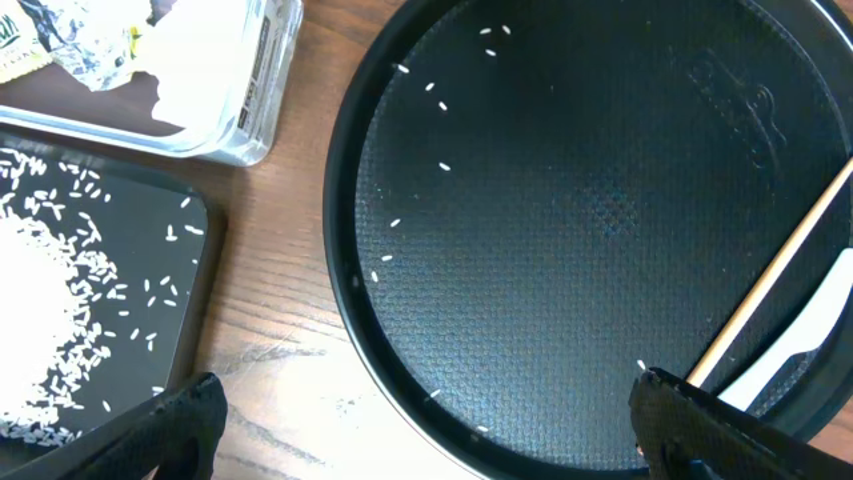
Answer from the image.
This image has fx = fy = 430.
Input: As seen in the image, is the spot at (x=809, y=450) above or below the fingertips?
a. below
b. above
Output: a
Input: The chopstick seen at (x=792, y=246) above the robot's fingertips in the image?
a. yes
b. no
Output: a
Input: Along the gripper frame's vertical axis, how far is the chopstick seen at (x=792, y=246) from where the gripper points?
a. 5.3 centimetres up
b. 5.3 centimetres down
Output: b
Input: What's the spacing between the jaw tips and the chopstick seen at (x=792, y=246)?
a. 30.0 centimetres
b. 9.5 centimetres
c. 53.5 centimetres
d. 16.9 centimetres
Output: a
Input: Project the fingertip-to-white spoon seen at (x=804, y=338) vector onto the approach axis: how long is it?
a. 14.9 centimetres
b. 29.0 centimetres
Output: a
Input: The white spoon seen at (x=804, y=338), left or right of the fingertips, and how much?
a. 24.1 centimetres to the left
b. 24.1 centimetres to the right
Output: b
